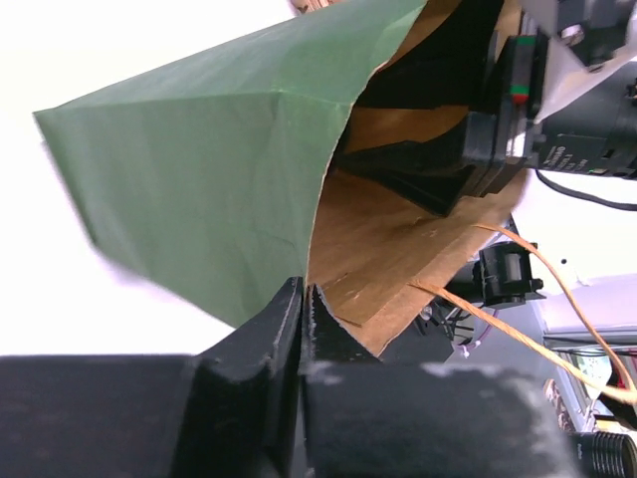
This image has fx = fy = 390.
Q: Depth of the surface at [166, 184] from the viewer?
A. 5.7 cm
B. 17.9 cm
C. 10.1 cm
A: B
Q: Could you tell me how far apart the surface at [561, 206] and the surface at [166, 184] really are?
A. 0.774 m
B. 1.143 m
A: A
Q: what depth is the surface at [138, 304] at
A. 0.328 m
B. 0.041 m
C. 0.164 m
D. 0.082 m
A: A
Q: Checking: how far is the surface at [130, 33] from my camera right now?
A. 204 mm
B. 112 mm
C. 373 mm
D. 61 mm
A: C
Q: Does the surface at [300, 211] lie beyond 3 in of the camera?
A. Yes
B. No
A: A
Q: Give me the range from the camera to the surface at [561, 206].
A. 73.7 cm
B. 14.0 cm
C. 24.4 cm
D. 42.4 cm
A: A
